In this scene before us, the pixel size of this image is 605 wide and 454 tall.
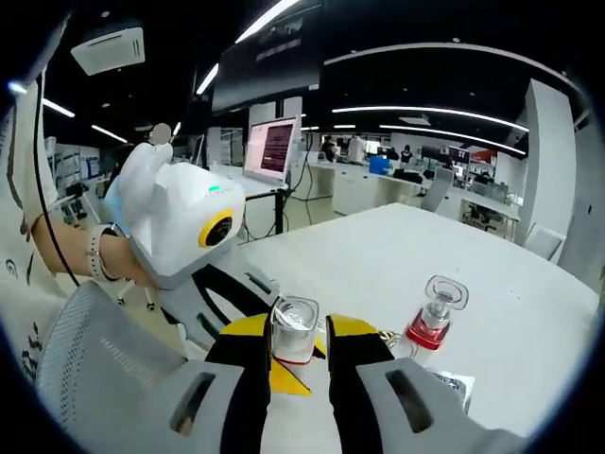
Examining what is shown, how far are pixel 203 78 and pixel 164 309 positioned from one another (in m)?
3.995

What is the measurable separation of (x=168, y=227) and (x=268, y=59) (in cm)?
70.5

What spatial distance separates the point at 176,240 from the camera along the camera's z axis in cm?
9.1

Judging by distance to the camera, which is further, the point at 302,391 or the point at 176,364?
the point at 176,364

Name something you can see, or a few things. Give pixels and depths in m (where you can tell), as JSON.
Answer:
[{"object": "white labelled box", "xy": [450, 386]}, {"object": "red-collared pump bottle", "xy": [434, 317], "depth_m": 0.118}]

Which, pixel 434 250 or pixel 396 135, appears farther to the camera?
pixel 396 135

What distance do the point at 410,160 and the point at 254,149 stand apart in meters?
5.109

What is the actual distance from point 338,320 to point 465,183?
4942 millimetres

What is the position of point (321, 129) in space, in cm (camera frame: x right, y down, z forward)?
(57.6, -253.1, 468.3)

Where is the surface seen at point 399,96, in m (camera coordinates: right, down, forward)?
(2.260, -2.956, 3.397)

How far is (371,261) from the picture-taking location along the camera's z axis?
1.567ft

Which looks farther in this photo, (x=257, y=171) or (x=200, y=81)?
(x=200, y=81)

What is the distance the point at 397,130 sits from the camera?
457.6 cm

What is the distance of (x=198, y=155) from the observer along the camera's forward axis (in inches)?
46.32

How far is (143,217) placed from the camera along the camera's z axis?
0.087 metres

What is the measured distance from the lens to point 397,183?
253.9 cm

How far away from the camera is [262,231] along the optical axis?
7.073ft

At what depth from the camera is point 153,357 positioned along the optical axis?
0.150 metres
